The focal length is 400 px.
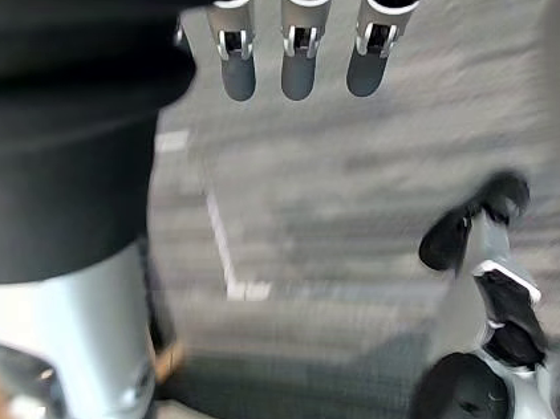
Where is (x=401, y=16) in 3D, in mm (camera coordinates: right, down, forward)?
(40, -64, 129)

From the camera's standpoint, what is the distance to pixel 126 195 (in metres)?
0.058

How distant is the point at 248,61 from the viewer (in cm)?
15.2

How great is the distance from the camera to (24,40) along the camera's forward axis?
0.036m

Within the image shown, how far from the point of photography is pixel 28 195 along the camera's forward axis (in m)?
0.048

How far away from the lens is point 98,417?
0.236 ft

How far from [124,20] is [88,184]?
22 mm

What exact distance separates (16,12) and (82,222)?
28 mm

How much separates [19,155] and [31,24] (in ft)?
0.052

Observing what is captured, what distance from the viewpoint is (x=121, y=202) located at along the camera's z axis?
0.057m

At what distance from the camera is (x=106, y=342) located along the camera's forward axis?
0.065 m

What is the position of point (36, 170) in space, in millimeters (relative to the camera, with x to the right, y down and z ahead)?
(-29, -5, 47)

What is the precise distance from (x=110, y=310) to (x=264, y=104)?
0.573 meters

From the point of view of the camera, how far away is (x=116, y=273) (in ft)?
0.205

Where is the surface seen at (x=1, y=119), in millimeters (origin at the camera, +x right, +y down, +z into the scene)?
(-29, -9, 41)

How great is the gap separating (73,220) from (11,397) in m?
0.042

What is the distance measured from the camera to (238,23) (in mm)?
104
